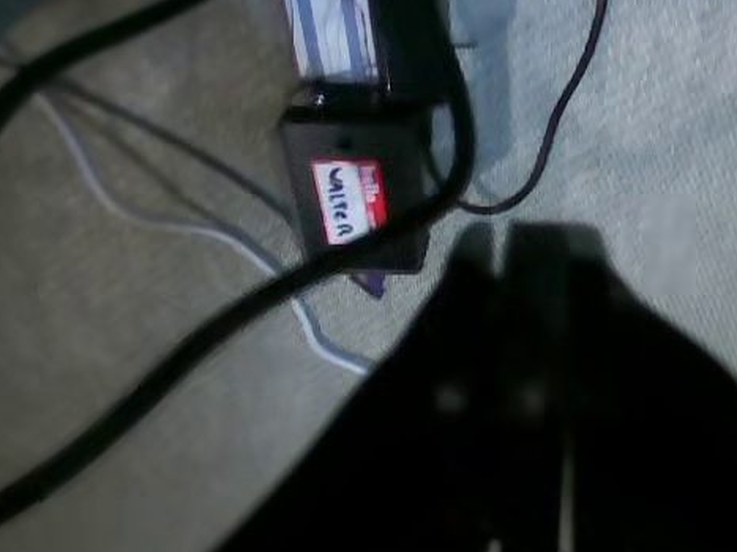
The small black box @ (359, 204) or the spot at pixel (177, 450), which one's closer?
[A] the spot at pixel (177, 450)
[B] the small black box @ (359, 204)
[B] the small black box @ (359, 204)
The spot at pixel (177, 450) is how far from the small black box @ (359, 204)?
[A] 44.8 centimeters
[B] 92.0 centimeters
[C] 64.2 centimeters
[A] 44.8 centimeters
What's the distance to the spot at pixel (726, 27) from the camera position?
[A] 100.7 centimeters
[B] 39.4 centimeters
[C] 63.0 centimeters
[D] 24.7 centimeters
[C] 63.0 centimeters
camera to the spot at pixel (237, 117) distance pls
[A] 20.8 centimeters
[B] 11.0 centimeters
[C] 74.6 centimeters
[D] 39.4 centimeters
[C] 74.6 centimeters
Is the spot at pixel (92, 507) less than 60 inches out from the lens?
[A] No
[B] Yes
[B] Yes
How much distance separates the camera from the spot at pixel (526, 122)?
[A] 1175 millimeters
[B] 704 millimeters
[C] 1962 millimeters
[B] 704 millimeters
